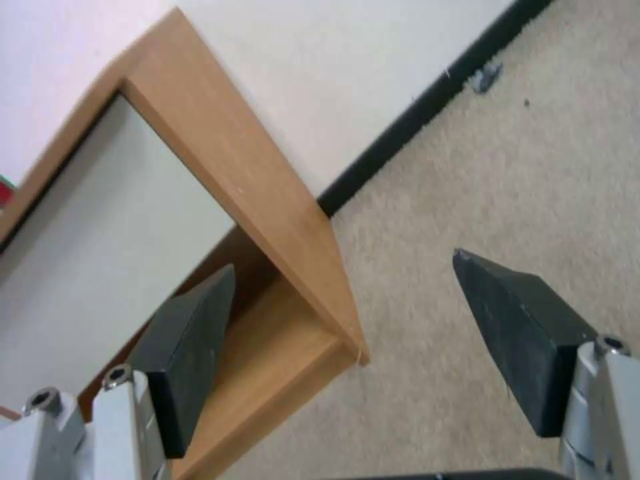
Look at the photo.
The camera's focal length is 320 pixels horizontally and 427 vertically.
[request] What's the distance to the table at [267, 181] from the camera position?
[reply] 51.3 cm
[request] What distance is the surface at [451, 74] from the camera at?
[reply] 71.0 cm
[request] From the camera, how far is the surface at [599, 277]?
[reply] 38.3 cm
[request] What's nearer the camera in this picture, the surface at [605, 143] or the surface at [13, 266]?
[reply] the surface at [13, 266]
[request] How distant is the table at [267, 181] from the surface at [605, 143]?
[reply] 49.8 cm
